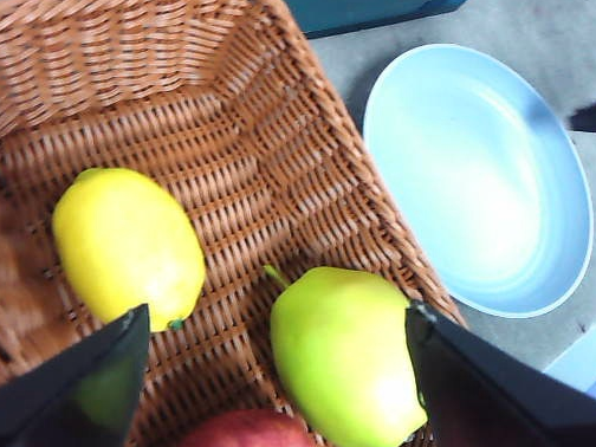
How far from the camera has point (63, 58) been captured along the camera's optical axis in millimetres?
253

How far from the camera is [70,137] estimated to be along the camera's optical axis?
0.902 ft

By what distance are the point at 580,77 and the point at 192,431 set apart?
471 millimetres

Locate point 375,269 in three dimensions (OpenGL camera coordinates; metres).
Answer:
(0.042, -0.025, -0.292)

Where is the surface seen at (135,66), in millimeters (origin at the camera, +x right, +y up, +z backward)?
(-87, 84, -282)

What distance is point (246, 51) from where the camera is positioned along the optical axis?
30.3cm

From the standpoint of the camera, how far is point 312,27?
0.375m

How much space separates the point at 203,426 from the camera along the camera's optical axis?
0.777 ft

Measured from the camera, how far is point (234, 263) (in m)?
0.294

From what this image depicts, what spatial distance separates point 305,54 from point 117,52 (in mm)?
98

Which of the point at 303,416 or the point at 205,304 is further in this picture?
the point at 205,304

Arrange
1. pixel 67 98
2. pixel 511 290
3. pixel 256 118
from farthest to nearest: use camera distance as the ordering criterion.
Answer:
pixel 511 290, pixel 256 118, pixel 67 98

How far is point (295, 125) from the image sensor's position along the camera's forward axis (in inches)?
11.80

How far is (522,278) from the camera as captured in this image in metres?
0.396

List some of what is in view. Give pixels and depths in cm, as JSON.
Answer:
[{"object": "green apple", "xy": [344, 358], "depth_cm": 23.6}, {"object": "lemon", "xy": [127, 247], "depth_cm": 21.6}, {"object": "basket", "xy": [248, 82], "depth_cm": 31.0}]

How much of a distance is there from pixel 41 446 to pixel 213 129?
9.76 inches

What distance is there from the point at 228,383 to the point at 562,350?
25.4cm

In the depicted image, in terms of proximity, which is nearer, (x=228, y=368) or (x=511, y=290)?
(x=228, y=368)
